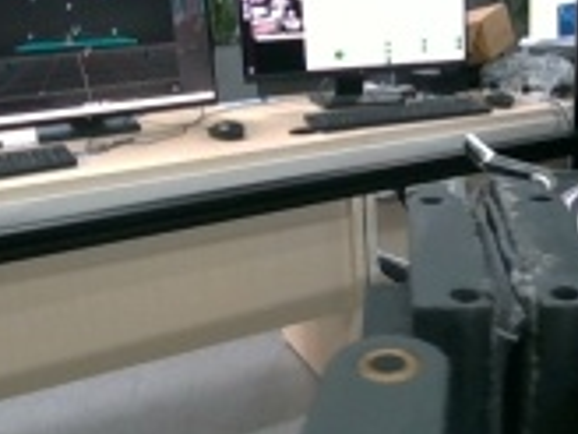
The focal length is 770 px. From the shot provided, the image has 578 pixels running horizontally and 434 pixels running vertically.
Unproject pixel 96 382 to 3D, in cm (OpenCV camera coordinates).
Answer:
(-48.8, 43.2, 212.6)

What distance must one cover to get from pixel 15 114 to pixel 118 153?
0.292 m

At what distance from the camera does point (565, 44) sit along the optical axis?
1.979 meters

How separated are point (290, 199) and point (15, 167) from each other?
1.955 ft

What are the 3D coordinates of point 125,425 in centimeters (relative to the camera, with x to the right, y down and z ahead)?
(-37.6, 49.3, 192.1)

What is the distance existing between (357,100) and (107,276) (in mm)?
756

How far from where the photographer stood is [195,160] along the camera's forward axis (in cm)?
139.7

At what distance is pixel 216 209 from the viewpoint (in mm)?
1026

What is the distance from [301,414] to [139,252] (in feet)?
2.141

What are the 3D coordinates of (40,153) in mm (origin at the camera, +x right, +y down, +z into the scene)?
(-453, -121, 1516)

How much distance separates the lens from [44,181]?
4.399ft

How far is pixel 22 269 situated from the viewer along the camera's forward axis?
1.414 m

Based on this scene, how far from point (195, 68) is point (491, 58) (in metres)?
0.750

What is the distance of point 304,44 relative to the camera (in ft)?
5.794

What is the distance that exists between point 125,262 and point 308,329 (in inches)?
26.80

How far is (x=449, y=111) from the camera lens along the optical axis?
1.664 meters

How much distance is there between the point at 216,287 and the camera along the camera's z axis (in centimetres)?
155.7

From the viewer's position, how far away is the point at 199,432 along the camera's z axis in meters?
1.867
